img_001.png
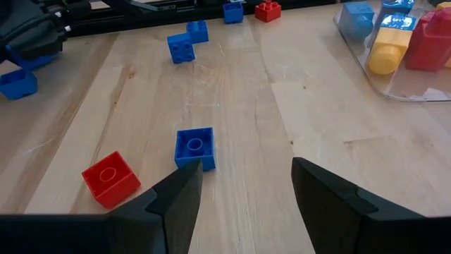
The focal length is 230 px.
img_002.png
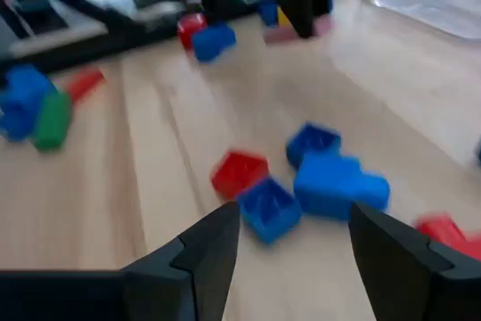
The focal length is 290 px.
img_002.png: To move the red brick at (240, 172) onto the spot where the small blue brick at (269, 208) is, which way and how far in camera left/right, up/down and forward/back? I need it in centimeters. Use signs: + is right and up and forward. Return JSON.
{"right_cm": 2.1, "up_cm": -2.2, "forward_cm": -2.4}

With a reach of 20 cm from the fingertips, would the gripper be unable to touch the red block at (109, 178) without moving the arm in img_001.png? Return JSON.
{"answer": false}

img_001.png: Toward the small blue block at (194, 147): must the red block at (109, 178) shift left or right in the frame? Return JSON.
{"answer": "right"}

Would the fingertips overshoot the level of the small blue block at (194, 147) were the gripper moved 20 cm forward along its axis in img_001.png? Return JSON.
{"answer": true}

